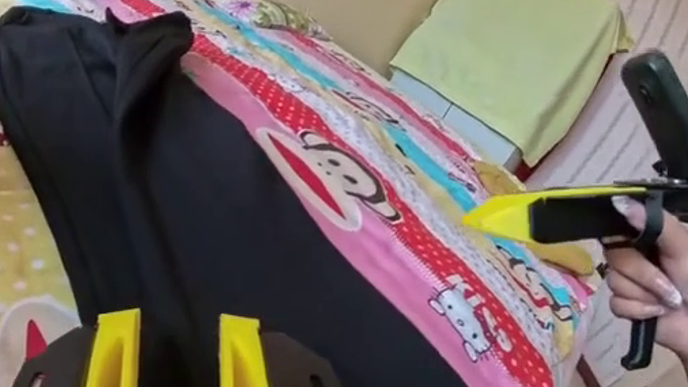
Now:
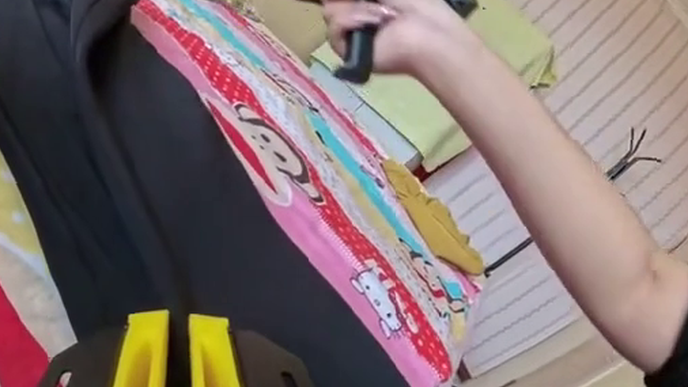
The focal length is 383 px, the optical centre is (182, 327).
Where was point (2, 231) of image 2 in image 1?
[48, 293]
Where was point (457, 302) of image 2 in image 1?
[565, 308]
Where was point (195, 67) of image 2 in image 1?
[255, 102]
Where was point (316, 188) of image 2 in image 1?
[392, 206]
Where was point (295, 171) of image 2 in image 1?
[368, 192]
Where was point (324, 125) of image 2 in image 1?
[405, 136]
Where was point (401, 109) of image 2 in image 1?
[491, 105]
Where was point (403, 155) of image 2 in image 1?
[498, 154]
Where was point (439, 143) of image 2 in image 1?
[537, 133]
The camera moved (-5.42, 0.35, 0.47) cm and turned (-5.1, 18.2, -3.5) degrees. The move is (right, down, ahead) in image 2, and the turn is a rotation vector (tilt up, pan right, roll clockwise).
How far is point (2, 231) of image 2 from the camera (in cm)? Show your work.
In image 1: (48, 293)
Lens distortion: too large to triangulate
Depth ≈ 18.6 cm
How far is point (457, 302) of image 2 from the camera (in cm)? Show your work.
In image 1: (565, 308)
Lens distortion: too large to triangulate
Depth ≈ 66.1 cm
